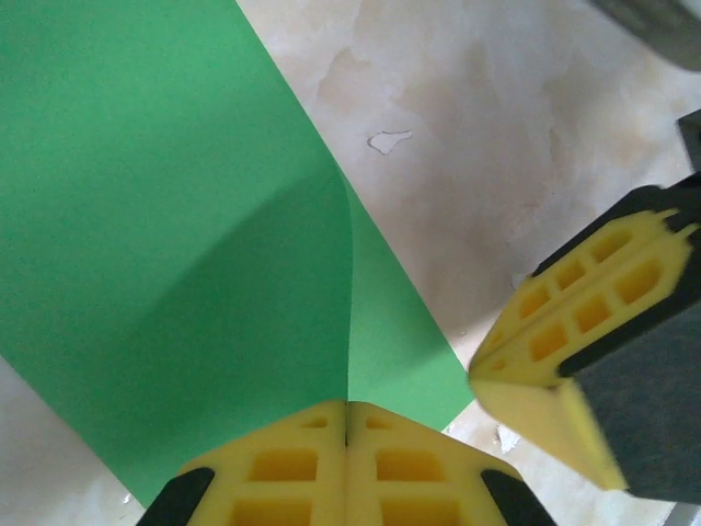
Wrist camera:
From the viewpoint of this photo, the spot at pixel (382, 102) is 13.8 centimetres away.
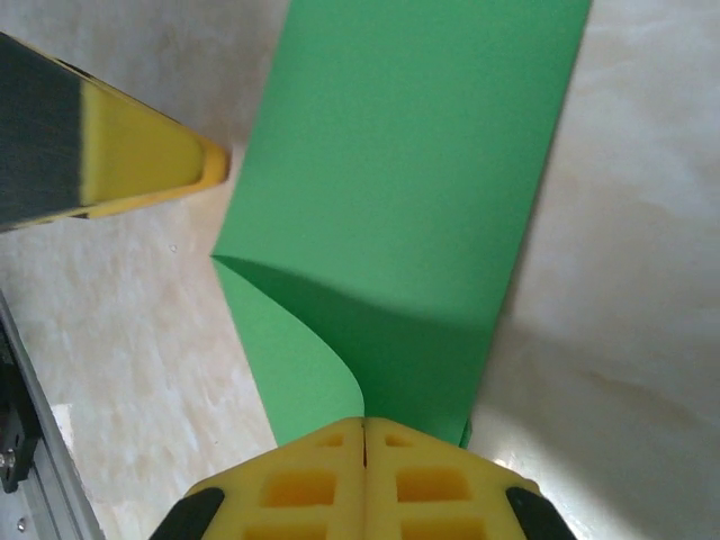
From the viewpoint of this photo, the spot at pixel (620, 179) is 9.9 centimetres away.
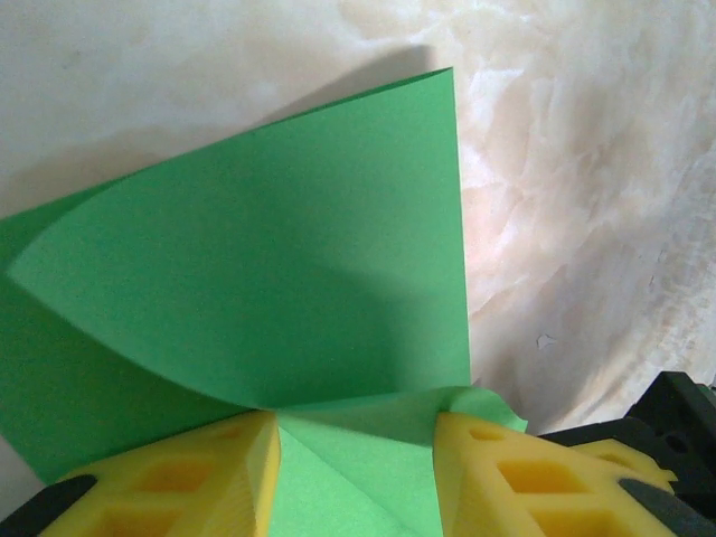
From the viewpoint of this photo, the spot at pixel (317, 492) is 10.6 centimetres away.
